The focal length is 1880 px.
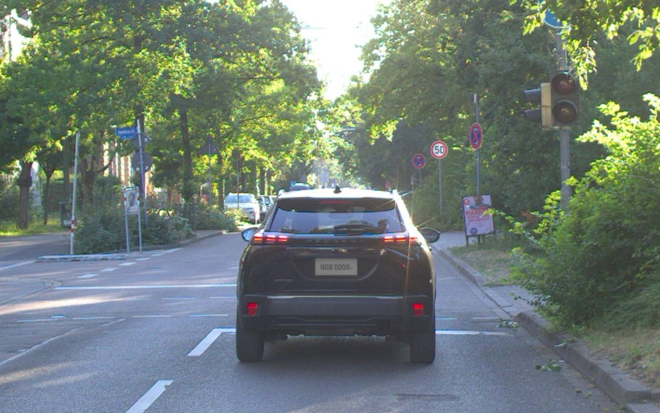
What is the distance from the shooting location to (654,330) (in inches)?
674

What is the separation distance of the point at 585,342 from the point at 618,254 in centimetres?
122

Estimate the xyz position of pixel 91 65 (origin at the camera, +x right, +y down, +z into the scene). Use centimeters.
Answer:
(-683, -401, 5415)

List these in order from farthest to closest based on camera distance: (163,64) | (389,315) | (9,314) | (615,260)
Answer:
(163,64)
(9,314)
(615,260)
(389,315)

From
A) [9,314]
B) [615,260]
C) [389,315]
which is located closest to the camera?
[389,315]

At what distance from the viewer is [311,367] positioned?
1682 cm

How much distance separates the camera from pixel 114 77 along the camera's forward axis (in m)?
54.1

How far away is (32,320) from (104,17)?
29.9 metres

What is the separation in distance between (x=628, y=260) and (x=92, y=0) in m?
41.9

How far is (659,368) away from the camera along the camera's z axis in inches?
571

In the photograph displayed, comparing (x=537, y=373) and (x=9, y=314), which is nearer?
(x=537, y=373)

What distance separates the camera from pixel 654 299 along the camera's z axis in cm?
1805

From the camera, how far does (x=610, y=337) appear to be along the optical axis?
18012 millimetres

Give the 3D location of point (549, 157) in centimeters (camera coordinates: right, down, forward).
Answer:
(433, -97, 3699)

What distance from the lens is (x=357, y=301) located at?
15.7 m

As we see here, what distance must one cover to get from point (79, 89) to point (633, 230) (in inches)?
1465

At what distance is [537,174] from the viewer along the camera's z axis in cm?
3838

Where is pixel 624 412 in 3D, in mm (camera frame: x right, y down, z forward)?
(2137, 1489, 13641)

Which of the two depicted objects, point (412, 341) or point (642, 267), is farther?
point (642, 267)

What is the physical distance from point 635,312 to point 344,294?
149 inches

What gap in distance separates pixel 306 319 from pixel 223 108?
58.3m

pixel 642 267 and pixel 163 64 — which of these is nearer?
pixel 642 267

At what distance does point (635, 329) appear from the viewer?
17.7m
